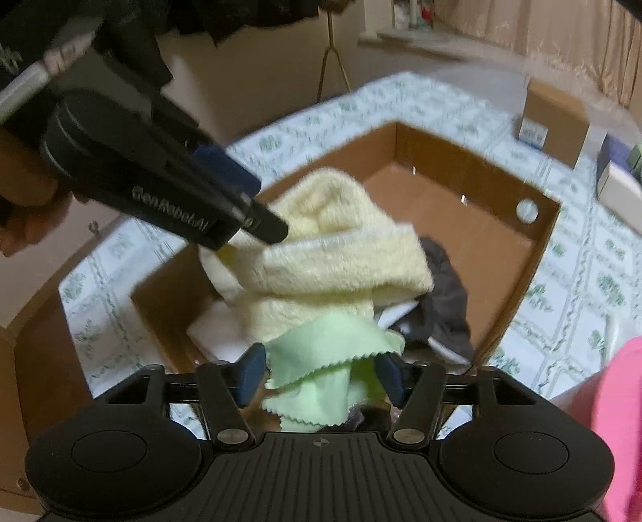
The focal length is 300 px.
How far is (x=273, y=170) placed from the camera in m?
0.378

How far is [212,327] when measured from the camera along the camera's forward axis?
21.8cm

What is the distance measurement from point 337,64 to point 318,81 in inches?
5.94

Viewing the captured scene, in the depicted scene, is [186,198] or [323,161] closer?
[186,198]

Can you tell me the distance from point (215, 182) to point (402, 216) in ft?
0.755

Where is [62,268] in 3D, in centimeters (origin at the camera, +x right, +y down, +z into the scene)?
(-120.9, -4.2, 101.7)

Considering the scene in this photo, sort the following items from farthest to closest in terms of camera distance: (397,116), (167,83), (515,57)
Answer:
(515,57) → (167,83) → (397,116)

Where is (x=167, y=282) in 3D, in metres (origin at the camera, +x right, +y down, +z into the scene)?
(-0.121, 0.004, 0.216)

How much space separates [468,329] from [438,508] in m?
0.195

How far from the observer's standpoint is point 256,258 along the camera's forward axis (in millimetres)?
181

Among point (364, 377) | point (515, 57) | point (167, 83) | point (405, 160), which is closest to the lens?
point (364, 377)

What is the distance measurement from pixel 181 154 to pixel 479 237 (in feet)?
0.928

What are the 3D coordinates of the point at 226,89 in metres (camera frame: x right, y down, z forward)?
(-0.428, -0.855, 1.122)

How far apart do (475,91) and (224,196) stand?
0.724m

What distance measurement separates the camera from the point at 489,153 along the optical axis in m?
0.381

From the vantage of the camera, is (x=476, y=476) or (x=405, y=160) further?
(x=405, y=160)

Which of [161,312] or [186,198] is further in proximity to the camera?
[161,312]

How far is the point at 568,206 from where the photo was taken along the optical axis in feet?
1.000

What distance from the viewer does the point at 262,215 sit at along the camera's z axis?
0.149 meters

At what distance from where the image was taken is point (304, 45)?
45.31 inches

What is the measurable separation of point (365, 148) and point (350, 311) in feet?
0.678

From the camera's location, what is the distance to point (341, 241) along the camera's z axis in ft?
0.570

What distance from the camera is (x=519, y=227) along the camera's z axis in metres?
0.274
